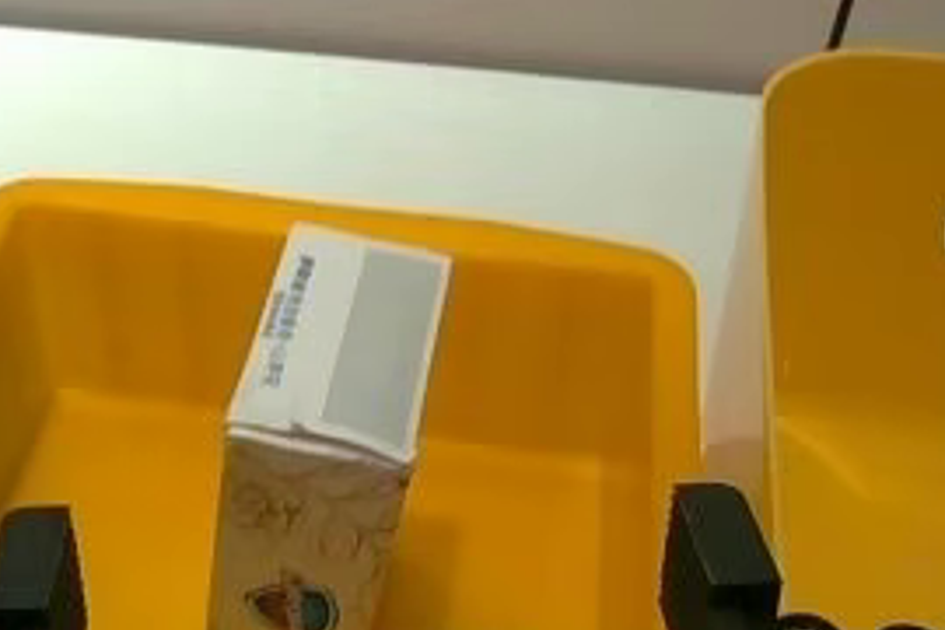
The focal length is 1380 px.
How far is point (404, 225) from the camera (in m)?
0.338
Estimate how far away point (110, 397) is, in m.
0.381
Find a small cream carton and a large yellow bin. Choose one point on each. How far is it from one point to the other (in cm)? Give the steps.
Small cream carton: pixel (327, 407), depth ≈ 24.5 cm
Large yellow bin: pixel (71, 362), depth ≈ 37.5 cm
Gap across the image ≈ 7.0 cm
Depth gap = 37.5 − 24.5 = 13.0 cm
Total distance = √(gap across the image² + depth gap²) = √(7.0² + 13.0²) = 14.8 cm
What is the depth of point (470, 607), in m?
0.343
